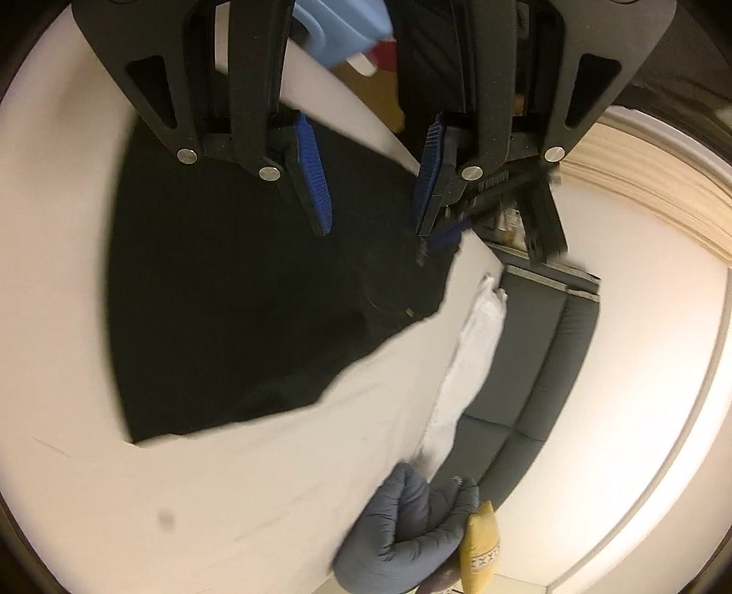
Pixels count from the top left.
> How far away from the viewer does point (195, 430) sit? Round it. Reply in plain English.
Close to 24 cm.
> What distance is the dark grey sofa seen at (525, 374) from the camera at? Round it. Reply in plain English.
Its depth is about 171 cm.
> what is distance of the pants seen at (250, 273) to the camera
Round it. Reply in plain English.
I'd say 26 cm.
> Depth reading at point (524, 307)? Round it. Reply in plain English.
Roughly 169 cm from the viewpoint.
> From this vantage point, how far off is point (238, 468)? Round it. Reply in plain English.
31 cm, roughly.
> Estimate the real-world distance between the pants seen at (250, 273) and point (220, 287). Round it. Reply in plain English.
They're about 3 cm apart.
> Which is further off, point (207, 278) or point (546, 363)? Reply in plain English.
Point (546, 363) is further away.
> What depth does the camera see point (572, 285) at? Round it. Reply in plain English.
About 158 cm.
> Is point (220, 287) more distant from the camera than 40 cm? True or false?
False.
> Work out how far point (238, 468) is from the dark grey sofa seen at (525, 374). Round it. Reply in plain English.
Looks like 189 cm.
